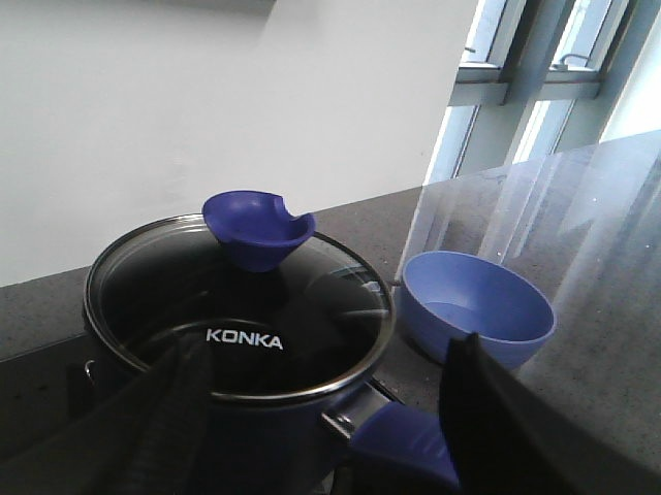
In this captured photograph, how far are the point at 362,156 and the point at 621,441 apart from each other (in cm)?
47.2

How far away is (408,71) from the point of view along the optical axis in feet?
2.401

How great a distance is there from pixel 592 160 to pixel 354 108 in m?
0.888

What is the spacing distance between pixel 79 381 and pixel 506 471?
0.326 metres

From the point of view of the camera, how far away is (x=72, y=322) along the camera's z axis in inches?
17.56

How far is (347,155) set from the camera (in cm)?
73.1

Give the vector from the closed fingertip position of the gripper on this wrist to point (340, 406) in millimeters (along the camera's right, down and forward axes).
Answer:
(5, 52, 124)

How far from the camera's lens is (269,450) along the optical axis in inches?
9.30

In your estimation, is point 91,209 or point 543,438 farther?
point 91,209

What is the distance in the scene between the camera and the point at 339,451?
26.7cm

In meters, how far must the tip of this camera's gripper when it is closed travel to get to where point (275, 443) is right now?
0.138

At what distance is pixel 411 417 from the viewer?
236 millimetres

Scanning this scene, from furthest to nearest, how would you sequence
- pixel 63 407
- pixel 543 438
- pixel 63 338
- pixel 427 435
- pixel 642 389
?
pixel 642 389 → pixel 63 338 → pixel 63 407 → pixel 427 435 → pixel 543 438

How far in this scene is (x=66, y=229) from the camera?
0.483 metres

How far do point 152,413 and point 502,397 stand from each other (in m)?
0.057

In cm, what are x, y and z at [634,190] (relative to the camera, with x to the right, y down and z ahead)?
(67.8, -8.2, 114.9)

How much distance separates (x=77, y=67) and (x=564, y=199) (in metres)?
0.879

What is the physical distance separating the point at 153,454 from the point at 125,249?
0.824ft

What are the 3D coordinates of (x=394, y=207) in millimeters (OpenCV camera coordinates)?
(99, -30, 801)

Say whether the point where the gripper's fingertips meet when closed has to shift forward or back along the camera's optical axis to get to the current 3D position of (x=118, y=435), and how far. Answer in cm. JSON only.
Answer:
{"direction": "back", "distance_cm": 4.4}

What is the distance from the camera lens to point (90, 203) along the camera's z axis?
48.8cm

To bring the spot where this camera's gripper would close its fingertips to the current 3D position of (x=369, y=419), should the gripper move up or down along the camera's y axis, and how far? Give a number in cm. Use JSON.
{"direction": "down", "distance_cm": 5.7}

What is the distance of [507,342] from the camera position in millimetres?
426

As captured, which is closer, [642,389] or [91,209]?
[91,209]

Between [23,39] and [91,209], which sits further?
[91,209]

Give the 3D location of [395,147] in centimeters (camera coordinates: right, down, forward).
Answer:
(10.1, -12.5, 80.5)

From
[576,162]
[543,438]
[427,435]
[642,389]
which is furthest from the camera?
[576,162]
